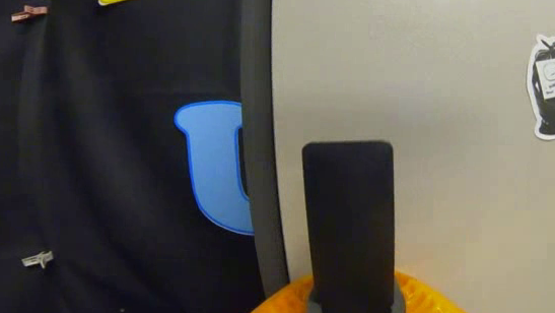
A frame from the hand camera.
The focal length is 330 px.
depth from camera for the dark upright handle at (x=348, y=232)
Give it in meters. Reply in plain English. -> The distance from the camera to the dark upright handle at (x=348, y=232) is 0.107 meters.
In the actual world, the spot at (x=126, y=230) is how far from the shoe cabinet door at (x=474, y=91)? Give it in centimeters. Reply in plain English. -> The 3D distance between the spot at (x=126, y=230) and the shoe cabinet door at (x=474, y=91) comes to 75.3 centimeters.
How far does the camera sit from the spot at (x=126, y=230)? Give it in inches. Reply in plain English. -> The spot at (x=126, y=230) sits 27.3 inches from the camera.
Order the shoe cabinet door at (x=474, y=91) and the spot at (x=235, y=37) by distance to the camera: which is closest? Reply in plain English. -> In the comparison between the shoe cabinet door at (x=474, y=91) and the spot at (x=235, y=37), the closer to the camera is the shoe cabinet door at (x=474, y=91).
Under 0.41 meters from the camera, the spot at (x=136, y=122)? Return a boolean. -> false
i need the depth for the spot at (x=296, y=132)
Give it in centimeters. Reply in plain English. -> The z-distance from the camera to the spot at (x=296, y=132) is 14.7 centimeters.
